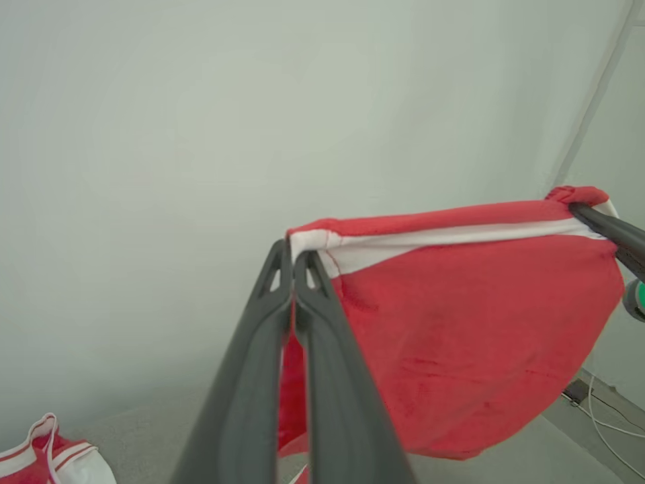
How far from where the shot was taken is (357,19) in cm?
47.4

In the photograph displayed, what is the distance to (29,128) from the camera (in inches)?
11.89

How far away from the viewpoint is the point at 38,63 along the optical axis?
0.283 meters

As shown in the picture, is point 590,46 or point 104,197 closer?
point 104,197

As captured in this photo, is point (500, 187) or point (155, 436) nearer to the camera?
point (155, 436)

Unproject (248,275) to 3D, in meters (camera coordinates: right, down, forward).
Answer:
(-0.134, 0.060, 0.588)

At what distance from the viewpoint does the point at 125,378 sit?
51.7cm

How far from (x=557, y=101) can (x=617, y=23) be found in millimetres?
260

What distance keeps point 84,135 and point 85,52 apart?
0.089m

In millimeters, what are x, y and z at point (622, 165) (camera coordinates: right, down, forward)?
(838, -214, 974)

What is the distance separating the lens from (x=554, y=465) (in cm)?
50.8

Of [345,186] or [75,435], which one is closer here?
[75,435]

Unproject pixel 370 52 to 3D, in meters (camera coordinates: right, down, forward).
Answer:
(0.076, -0.301, 0.515)

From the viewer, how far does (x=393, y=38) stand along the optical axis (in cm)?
52.8

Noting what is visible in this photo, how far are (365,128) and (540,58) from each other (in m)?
0.514

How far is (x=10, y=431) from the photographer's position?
42.2 centimetres

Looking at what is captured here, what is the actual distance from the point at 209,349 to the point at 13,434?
32.1 cm

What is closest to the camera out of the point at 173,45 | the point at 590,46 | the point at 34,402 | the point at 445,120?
the point at 173,45

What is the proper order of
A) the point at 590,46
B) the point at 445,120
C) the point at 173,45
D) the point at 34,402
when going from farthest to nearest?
1. the point at 590,46
2. the point at 445,120
3. the point at 34,402
4. the point at 173,45

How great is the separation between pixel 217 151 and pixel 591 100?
1.114 meters

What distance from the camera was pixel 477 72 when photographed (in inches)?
26.87

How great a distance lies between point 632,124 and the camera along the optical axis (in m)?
0.944

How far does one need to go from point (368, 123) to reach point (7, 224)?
54.6 centimetres
